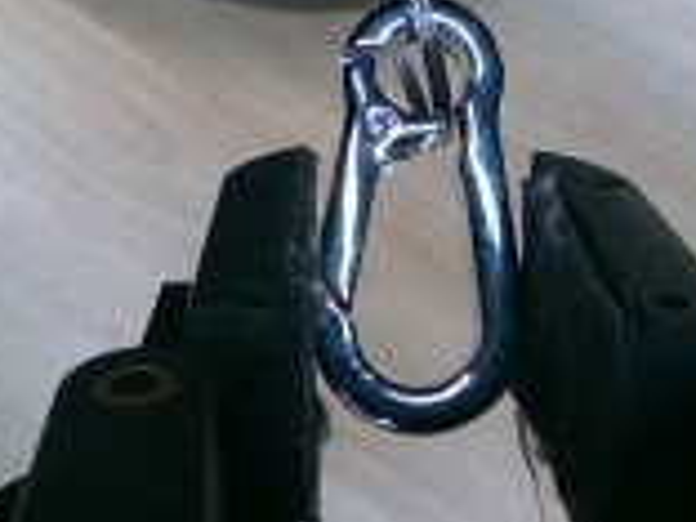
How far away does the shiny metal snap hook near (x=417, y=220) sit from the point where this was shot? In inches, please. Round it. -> About 8in.
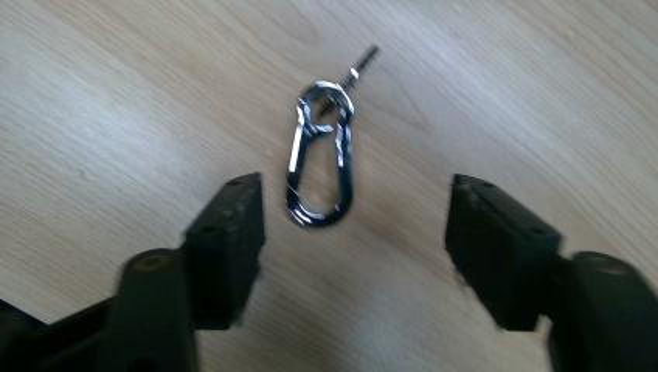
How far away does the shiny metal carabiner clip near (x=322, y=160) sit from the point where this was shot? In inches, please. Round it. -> About 5in.
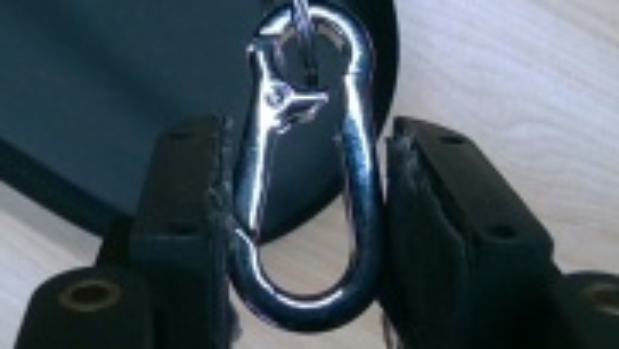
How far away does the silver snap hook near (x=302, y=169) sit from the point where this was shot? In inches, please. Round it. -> About 12in.
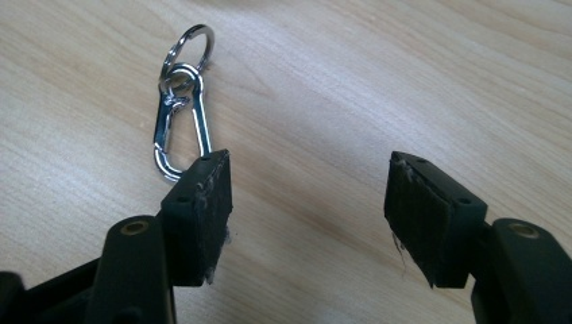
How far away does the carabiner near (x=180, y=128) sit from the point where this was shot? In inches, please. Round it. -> About 5in.
